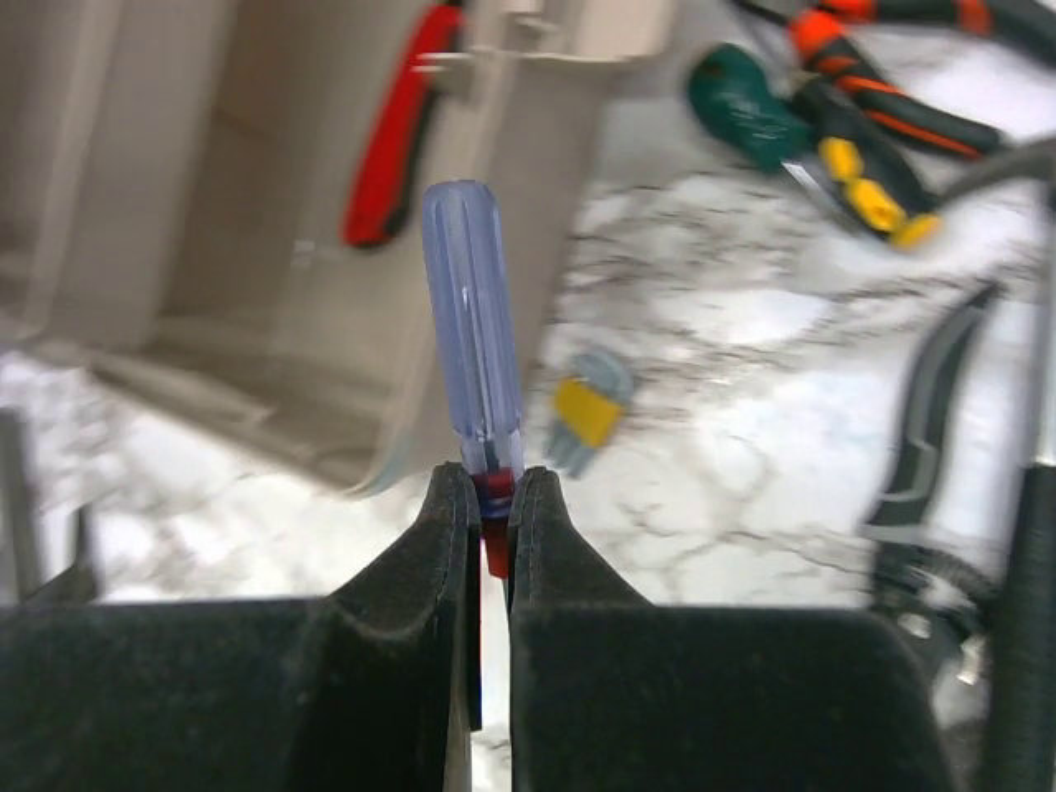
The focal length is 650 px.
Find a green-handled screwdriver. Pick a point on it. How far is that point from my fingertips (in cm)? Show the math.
Where the fingertips would meet: at (505, 485), depth ~ 14.9 cm
Green-handled screwdriver: at (812, 132), depth ~ 25.7 cm
Ahead = object depth - fingertip depth = 25.7 - 14.9 = 10.8 cm
Right of the fingertips ~ 11.8 cm
Down from the fingertips ~ -12.7 cm
Straight-line distance = sqrt(ahead**2 + right**2 + down**2) = sqrt(10.8**2 + 11.8**2 + (-12.7)**2) = 20.4 cm
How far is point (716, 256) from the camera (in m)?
0.29
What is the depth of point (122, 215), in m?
0.26
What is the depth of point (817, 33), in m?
0.26
